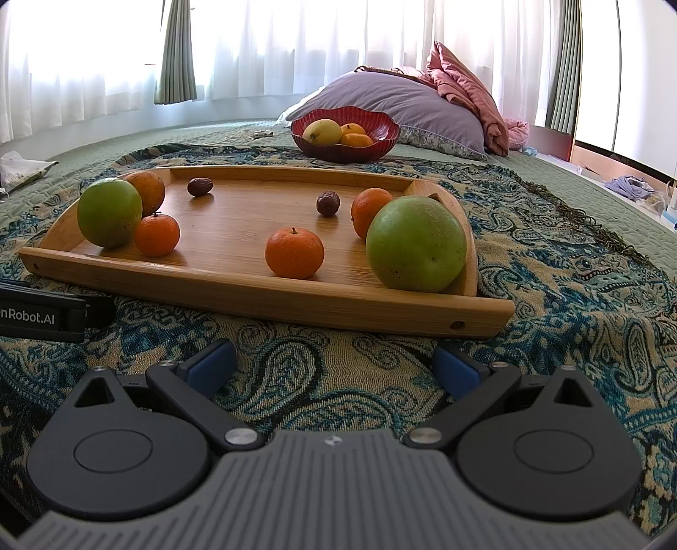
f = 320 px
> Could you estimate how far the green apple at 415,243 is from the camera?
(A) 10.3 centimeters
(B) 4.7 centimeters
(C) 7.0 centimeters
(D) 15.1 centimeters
D
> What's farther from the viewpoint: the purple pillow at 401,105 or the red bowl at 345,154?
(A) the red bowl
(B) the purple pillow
B
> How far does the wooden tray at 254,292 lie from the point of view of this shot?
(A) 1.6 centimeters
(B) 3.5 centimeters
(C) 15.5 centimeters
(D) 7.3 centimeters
C
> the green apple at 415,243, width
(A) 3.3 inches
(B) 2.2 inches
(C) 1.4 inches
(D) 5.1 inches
B
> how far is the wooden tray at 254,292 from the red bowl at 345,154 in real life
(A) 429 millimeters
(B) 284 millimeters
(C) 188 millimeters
A
